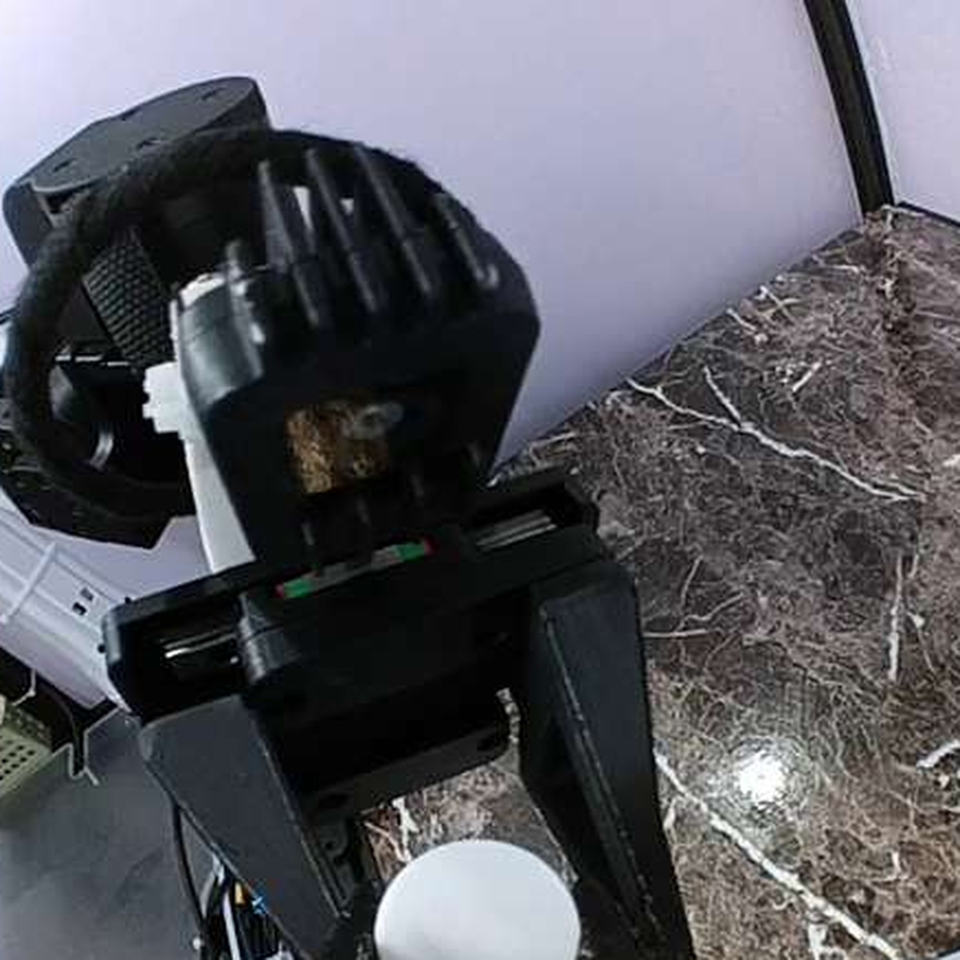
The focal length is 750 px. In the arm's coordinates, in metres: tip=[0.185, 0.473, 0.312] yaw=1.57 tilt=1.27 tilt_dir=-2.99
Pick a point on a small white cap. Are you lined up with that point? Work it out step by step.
Small white cap: at (477, 921)
Going straight down, the gripper lands at: (476, 911)
Gap right in the image ≈ 0.008 m
Gap up in the image ≈ -0.007 m
Image right, in the arm's axes = (cos(yaw), sin(yaw)) = (cos(1.57), sin(1.57)) = (0.001, 1.000)
Image up, in the arm's axes = (-sin(yaw), cos(yaw)) = (-1.000, 0.001)
Move = gap right × image right + gap up × image up = 0.008 × (0.001, 1.000) + (-0.007) × (-1.000, 0.001) = (0.007, 0.008) m
New position = tip + move = (0.185, 0.473) + (0.007, 0.008) = (0.192, 0.481) m
Length of the move = √(0.007² + 0.008²) = 0.011 m
Lined up (within 0.02 m)? 0.011 < 0.02, so yes
